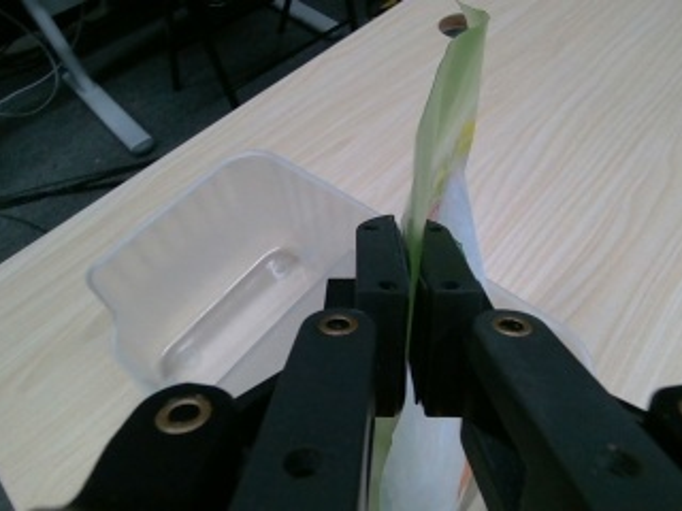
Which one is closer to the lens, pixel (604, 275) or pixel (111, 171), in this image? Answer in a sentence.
Pixel (604, 275) is closer to the camera.
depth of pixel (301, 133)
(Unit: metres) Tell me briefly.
About 0.429m.
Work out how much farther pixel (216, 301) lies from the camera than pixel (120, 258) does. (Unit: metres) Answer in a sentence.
That's about 0.069m.
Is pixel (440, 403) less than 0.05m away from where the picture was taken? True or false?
False.
